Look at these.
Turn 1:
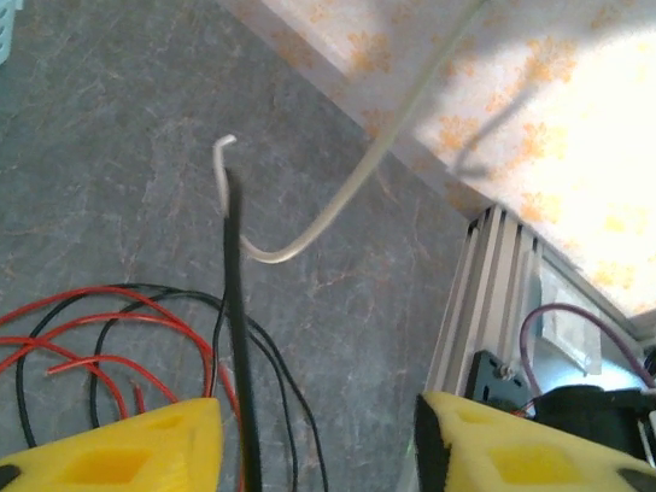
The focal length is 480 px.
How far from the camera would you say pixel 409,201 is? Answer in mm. 517 millimeters
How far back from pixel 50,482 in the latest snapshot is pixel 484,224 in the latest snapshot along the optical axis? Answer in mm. 540 millimeters
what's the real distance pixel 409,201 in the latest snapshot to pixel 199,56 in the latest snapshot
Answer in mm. 258 millimeters
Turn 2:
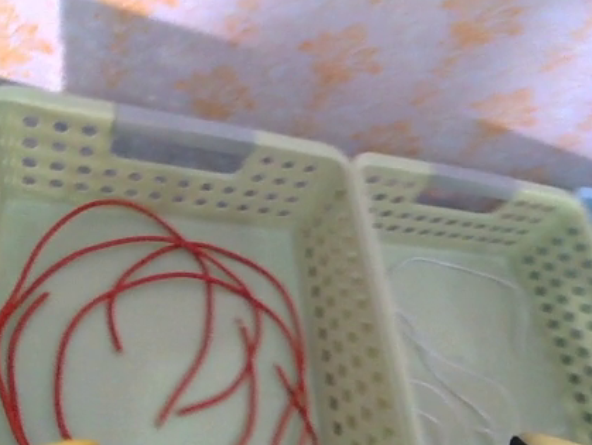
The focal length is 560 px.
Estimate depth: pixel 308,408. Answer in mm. 335 millimeters
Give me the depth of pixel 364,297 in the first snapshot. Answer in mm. 425 millimeters
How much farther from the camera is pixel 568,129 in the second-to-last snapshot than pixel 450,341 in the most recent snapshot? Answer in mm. 108 millimeters
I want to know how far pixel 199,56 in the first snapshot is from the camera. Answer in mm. 436 millimeters
